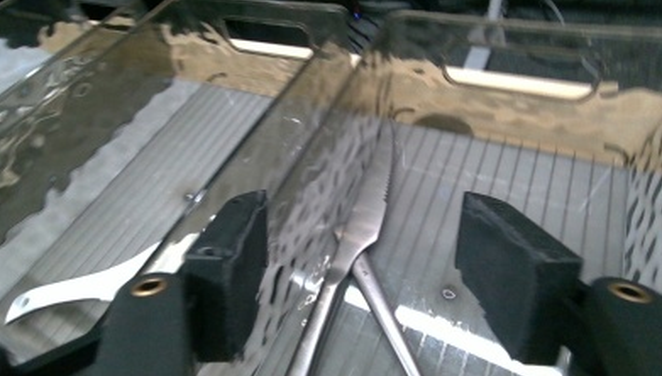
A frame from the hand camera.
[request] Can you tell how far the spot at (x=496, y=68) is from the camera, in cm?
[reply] Depth: 22 centimetres.
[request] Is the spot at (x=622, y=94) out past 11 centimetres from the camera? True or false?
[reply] True.
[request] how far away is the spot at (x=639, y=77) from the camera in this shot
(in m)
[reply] Its depth is about 0.19 metres.
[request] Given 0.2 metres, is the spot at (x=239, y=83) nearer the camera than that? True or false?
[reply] False.
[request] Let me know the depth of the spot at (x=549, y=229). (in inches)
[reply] Roughly 8 inches from the viewpoint.
